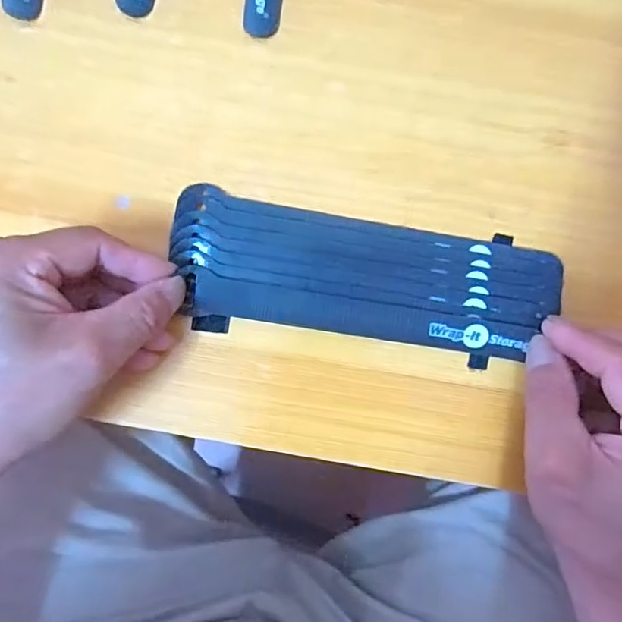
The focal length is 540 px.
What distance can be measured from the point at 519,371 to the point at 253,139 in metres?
0.18

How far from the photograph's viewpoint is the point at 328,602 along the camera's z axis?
1.270 ft

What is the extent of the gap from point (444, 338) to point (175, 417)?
0.479ft

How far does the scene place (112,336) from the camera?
228 millimetres

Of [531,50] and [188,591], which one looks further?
[188,591]

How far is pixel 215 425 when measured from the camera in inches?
11.24

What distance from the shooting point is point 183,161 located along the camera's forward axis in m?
0.28

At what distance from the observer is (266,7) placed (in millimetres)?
281

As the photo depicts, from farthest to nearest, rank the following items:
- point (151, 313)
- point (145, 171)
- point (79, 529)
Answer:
point (79, 529) → point (145, 171) → point (151, 313)

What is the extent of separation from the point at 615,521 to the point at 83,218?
0.29 meters

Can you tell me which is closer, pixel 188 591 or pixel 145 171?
pixel 145 171

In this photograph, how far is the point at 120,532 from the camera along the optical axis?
345 mm

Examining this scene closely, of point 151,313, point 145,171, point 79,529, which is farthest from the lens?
point 79,529

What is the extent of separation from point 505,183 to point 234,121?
0.484 feet

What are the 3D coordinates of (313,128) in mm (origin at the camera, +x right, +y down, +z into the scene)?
(1, -96, 284)

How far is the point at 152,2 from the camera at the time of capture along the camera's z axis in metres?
0.28

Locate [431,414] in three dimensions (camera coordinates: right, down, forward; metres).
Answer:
(0.064, 0.055, 0.284)

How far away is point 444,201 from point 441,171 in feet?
0.05

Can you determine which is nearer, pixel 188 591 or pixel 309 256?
pixel 309 256

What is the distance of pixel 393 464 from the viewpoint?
0.29 meters

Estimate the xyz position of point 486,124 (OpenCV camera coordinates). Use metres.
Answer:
(0.094, -0.100, 0.287)

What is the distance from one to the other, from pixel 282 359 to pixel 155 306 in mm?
74

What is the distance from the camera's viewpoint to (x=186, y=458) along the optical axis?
15.18 inches
